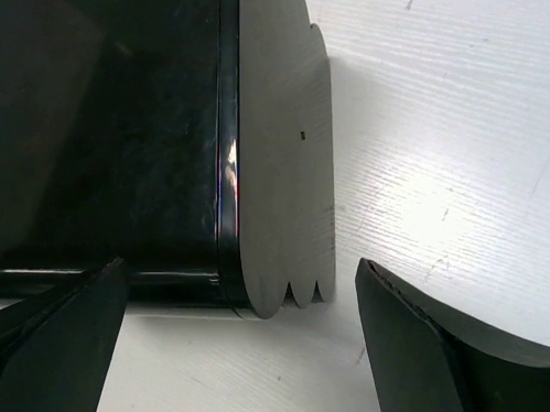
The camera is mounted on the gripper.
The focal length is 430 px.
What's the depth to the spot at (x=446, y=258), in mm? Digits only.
302
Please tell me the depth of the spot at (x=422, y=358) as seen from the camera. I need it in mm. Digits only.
93
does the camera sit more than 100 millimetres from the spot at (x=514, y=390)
nope
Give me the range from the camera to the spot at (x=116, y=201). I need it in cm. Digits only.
17.7
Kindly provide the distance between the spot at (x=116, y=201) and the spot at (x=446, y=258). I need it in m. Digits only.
0.227
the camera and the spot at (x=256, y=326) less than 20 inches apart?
yep
